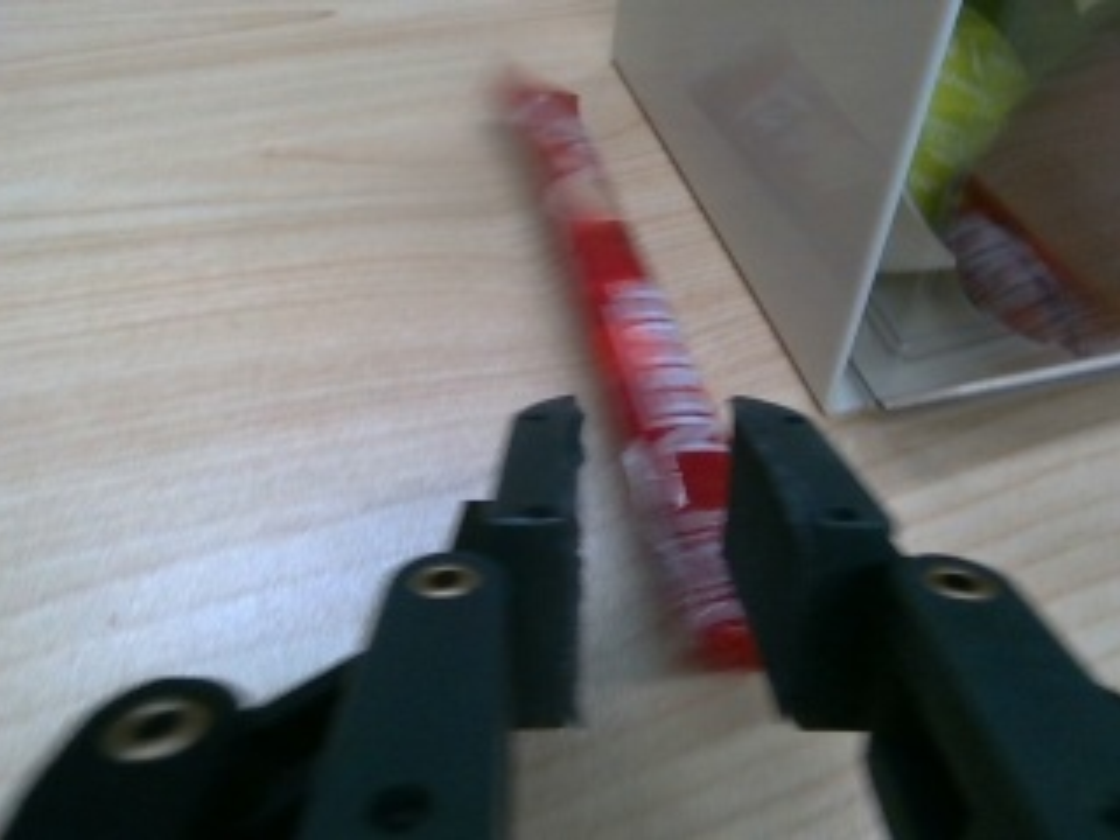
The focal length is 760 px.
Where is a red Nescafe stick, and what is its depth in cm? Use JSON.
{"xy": [677, 456], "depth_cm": 11.8}
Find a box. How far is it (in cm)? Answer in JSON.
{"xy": [1006, 180], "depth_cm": 11.4}
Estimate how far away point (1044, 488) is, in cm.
14.7
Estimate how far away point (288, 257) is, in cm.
15.9
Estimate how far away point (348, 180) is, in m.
0.174
